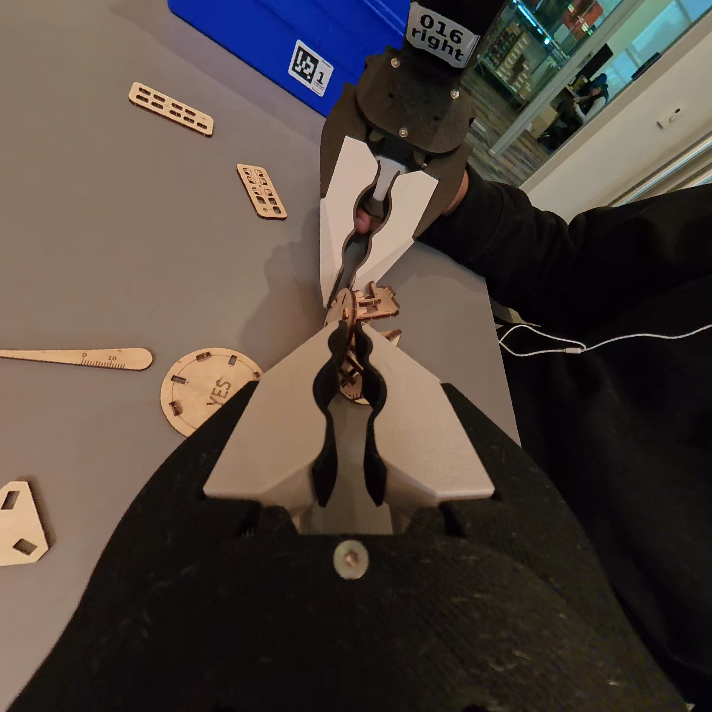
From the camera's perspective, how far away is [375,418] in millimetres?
83

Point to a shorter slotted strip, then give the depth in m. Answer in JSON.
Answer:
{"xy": [262, 191], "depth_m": 0.241}

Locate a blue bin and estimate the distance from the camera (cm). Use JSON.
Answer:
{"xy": [269, 42], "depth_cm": 29.6}

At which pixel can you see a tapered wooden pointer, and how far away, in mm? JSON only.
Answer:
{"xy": [77, 358], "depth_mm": 134}

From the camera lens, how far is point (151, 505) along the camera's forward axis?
0.06 metres

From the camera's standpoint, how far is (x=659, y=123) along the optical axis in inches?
85.33

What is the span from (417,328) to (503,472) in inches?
8.36

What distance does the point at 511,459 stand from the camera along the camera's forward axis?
0.07m

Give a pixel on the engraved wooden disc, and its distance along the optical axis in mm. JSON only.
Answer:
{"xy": [210, 389], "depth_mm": 158}

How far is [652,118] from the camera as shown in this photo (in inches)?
84.83

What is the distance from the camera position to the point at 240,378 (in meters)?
0.17

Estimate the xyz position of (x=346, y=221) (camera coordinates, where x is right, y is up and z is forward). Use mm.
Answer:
(-6, 81, 180)

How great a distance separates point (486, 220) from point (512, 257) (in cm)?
6.3

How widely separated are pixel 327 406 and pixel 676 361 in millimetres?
314

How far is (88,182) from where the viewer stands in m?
0.17

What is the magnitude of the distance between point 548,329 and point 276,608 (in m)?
0.44

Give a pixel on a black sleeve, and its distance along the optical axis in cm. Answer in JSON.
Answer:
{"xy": [539, 246], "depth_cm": 36.0}

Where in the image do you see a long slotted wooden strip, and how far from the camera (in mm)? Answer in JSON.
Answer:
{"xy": [170, 109], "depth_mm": 228}

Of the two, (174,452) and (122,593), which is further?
(174,452)

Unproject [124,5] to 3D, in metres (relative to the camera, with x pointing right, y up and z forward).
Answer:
(-0.198, 0.300, 0.255)

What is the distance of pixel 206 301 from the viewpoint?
0.18m

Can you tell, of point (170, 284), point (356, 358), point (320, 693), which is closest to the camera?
point (320, 693)
